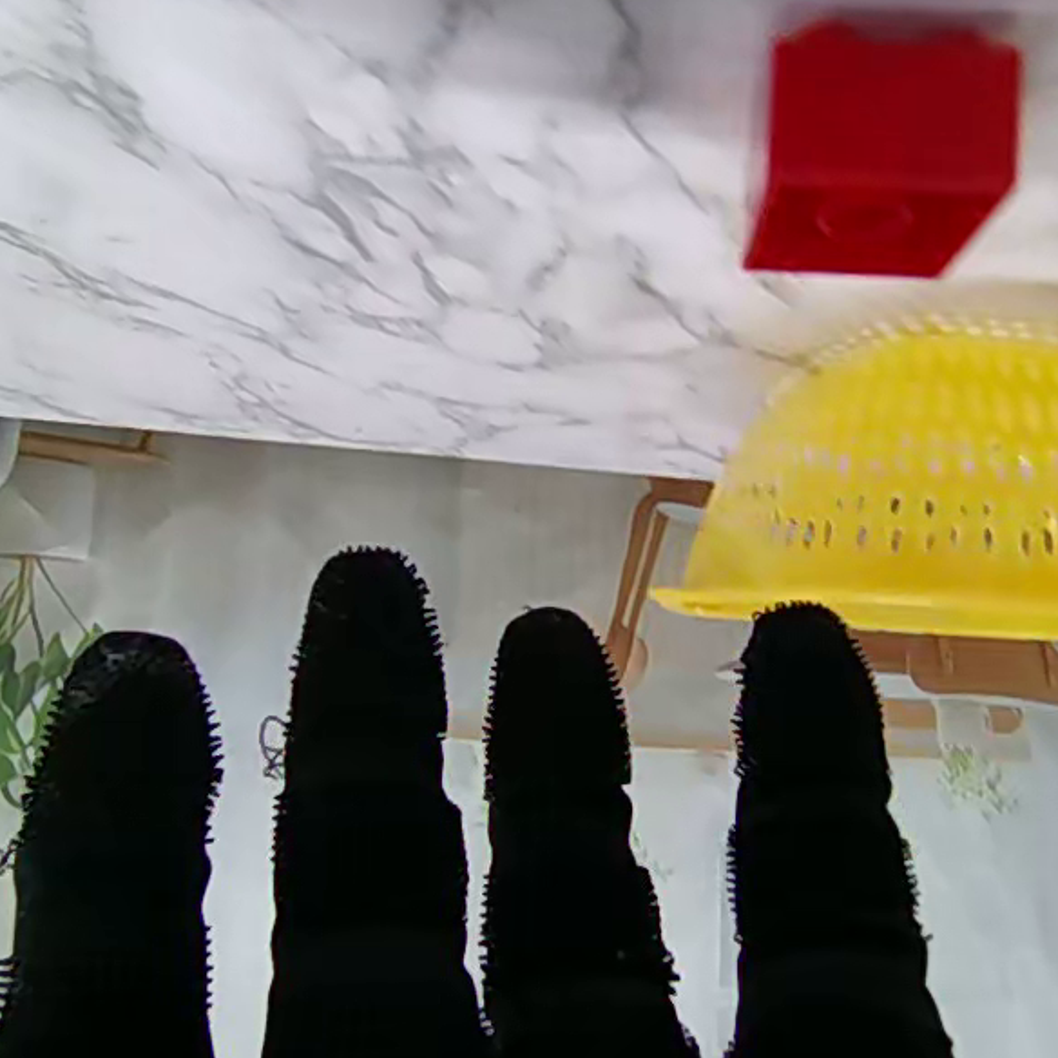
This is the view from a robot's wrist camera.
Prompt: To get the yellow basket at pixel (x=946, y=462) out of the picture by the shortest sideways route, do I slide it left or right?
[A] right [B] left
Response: A

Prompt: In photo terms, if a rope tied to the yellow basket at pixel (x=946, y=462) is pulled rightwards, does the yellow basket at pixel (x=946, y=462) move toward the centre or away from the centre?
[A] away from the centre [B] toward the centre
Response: A

